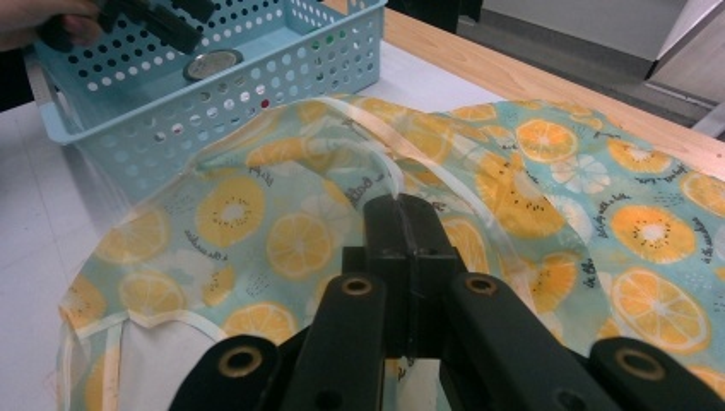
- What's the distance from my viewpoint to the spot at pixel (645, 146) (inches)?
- 11.7 in.
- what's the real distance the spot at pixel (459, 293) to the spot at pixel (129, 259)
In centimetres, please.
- Somewhere around 22.6 cm.
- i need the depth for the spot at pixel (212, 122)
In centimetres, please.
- Roughly 30.9 cm.
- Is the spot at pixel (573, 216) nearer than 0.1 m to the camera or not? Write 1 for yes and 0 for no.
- 0
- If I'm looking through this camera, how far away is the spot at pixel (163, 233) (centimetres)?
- 21.9 cm or so.
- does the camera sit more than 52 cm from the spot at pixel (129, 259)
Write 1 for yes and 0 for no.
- 0
